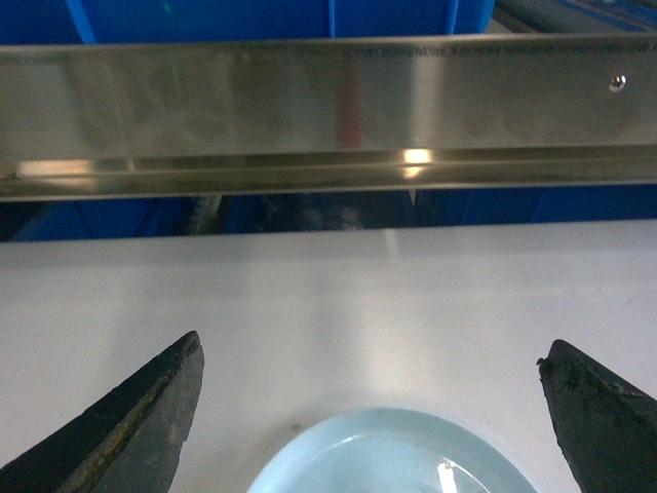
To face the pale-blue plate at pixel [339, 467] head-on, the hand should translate 1 cm left and 16 cm down.
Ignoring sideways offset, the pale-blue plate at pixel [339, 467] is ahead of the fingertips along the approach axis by 7 cm.
